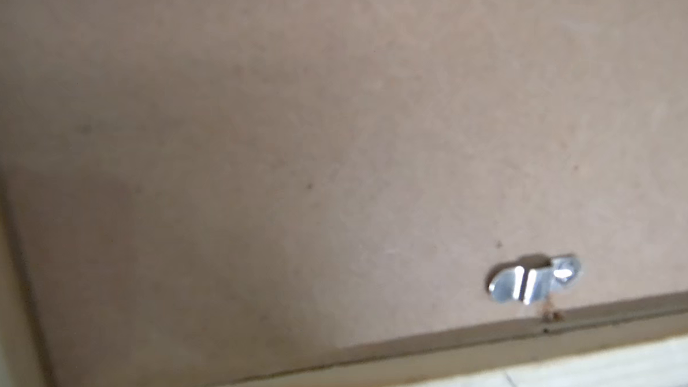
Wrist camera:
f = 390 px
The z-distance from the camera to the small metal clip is 92 mm.
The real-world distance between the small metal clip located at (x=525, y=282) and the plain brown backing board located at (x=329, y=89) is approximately 63 mm.
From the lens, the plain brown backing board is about 74 mm away.
